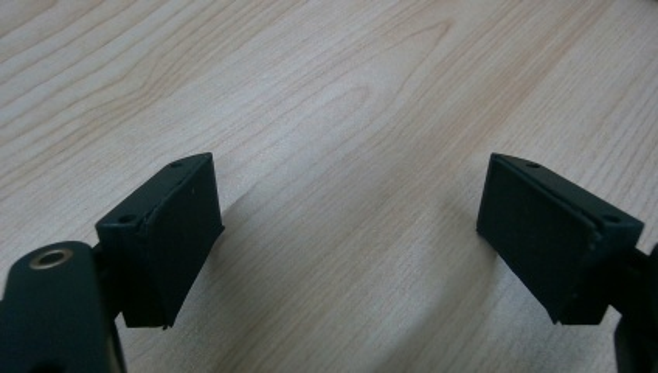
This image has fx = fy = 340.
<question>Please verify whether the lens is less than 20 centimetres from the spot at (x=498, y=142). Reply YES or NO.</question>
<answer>YES.</answer>
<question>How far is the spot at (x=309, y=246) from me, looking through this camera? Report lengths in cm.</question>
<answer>9.8 centimetres.</answer>
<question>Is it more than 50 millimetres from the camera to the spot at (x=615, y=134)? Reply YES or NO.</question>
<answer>YES.</answer>
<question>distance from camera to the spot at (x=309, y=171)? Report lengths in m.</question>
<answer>0.108 metres.</answer>
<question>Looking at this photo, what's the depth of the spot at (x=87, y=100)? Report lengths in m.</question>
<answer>0.119 metres.</answer>
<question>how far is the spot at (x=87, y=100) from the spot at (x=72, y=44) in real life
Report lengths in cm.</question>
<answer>3.0 centimetres.</answer>
